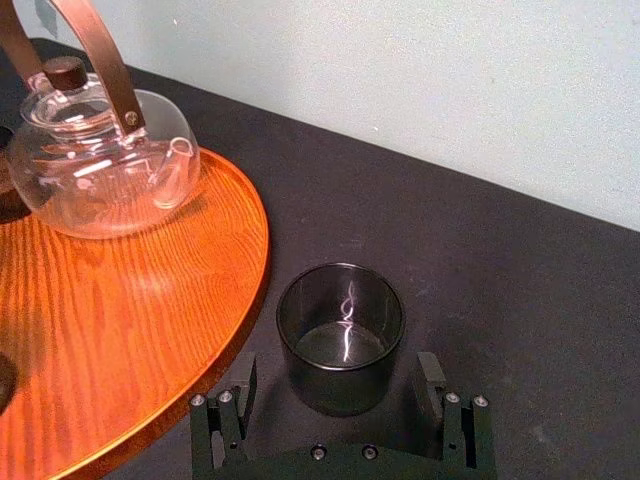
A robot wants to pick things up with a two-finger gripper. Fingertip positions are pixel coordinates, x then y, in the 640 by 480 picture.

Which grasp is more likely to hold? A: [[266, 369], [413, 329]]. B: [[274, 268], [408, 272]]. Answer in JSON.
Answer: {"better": "A", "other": "misses"}

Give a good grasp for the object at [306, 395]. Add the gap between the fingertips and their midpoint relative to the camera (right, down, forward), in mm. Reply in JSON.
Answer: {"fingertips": [[262, 339], [419, 342]], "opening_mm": 88, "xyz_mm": [10, 53, 220]}

